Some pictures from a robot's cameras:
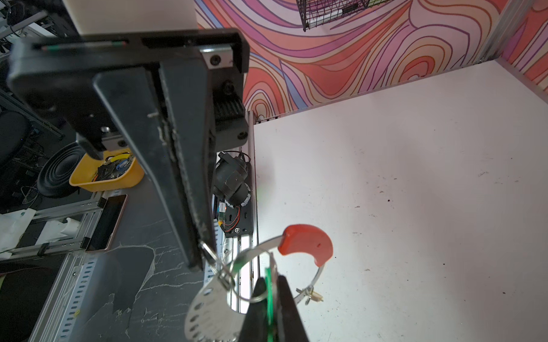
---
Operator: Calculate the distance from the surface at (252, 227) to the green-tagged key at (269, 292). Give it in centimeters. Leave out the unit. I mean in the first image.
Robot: 42.0
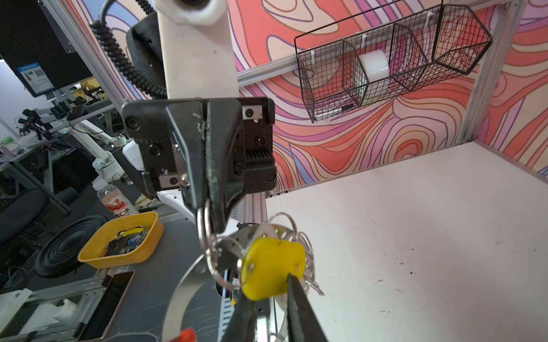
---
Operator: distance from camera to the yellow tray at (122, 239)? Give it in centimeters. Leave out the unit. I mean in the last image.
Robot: 70.4
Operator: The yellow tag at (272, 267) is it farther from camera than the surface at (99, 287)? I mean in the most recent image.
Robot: no
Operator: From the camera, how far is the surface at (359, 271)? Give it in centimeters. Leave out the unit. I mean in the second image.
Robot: 47.0
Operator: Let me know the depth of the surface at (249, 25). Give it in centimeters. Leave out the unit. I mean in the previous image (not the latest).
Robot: 52.0
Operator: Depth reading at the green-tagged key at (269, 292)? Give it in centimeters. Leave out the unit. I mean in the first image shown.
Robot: 7.9
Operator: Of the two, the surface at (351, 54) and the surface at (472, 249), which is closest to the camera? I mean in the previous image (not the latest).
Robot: surface at (472, 249)
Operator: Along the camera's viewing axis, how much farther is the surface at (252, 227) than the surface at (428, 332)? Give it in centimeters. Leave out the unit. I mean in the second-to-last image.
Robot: 15.1
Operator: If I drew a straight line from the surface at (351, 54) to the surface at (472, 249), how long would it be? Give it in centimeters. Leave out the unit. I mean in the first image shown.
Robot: 52.4
